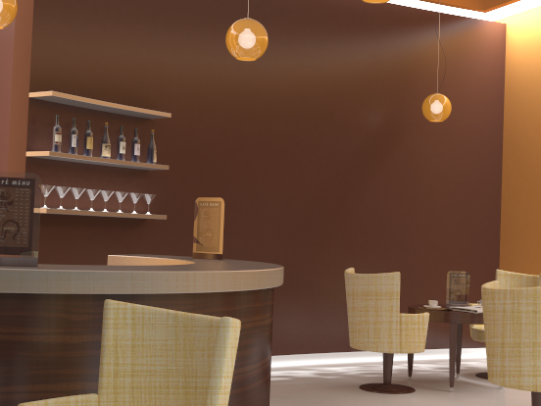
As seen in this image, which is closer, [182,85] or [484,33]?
[182,85]

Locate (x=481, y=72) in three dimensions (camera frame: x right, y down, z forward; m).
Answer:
(2.39, -1.48, 9.78)

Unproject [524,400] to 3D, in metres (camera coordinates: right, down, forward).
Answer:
(2.09, 1.62, 7.10)

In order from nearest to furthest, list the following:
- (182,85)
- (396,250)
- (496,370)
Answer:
(496,370) < (182,85) < (396,250)

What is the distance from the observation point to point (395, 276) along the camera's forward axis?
23.1ft

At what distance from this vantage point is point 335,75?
29.3 feet

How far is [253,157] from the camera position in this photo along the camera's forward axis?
8.35 m

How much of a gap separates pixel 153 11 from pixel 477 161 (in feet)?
13.6

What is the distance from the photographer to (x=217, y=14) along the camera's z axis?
8086mm

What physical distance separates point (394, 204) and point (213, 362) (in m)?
6.69

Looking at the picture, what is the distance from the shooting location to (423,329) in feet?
23.6

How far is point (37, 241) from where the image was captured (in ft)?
12.7

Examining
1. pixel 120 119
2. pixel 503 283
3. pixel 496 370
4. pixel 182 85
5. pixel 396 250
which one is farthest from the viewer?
pixel 396 250

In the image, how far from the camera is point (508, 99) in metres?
9.83

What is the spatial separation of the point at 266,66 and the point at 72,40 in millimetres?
2166

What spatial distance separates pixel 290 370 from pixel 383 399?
1519 millimetres

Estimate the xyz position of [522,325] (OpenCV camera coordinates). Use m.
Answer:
(1.61, 0.78, 5.51)

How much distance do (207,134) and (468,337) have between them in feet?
12.7

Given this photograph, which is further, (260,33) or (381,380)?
(381,380)

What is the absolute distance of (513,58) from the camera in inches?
385

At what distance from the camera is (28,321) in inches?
145

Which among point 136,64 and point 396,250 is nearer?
point 136,64

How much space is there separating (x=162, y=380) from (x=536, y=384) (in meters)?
3.16
